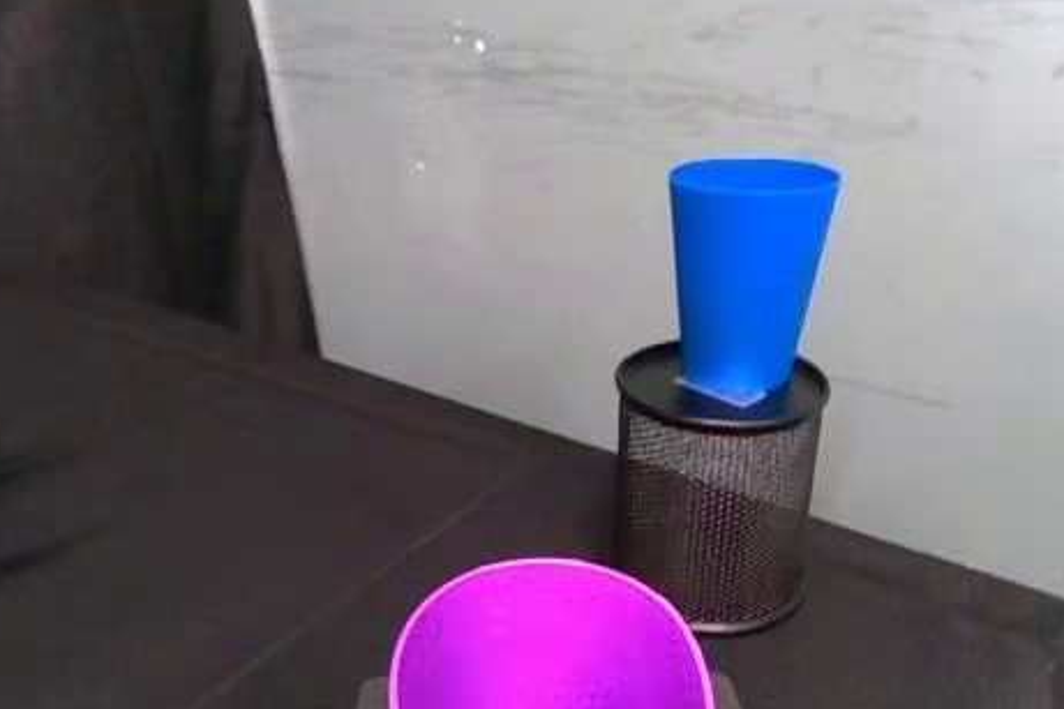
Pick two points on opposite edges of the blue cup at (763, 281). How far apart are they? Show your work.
Actual size: about 5.0 cm
Endpoints: (677, 281), (813, 281)
Size in the image = 813 - 677 = 136 px
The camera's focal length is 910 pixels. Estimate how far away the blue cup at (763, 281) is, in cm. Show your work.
Distance = focal length * actual size / size in the image = 910 * 5.0 / 136 = 33.5 cm
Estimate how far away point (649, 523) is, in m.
0.366
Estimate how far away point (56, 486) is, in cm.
50.7
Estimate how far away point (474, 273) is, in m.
0.911
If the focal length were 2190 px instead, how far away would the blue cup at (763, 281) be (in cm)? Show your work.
Distance = focal length * actual size / size in the image = 2190 * 5.0 / 136 = 80.5 cm
